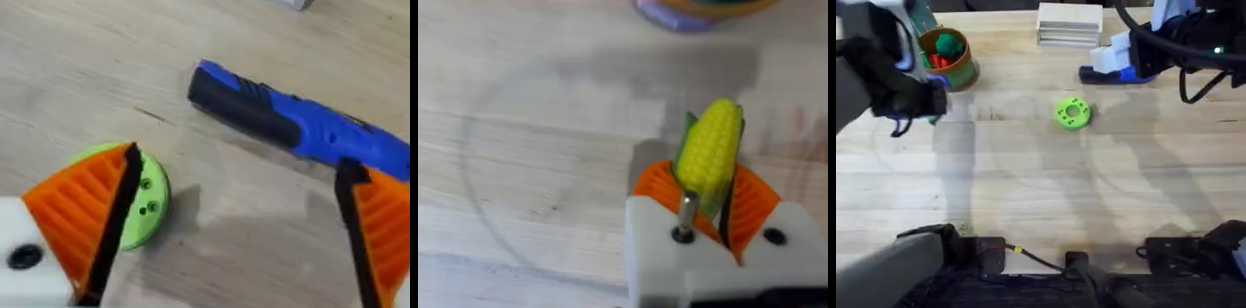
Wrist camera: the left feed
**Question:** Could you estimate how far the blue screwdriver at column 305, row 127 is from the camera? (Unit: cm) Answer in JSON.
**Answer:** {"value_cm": 35.7}

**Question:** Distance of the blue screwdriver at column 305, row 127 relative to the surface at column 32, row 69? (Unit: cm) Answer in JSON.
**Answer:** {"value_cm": 24.4}

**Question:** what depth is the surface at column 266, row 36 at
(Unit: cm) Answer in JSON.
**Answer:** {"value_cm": 42.2}

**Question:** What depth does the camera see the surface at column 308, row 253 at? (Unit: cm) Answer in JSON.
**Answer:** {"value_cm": 38.5}

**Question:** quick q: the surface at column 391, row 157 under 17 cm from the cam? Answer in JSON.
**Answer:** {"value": false}

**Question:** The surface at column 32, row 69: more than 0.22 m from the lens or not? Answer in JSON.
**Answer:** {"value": true}

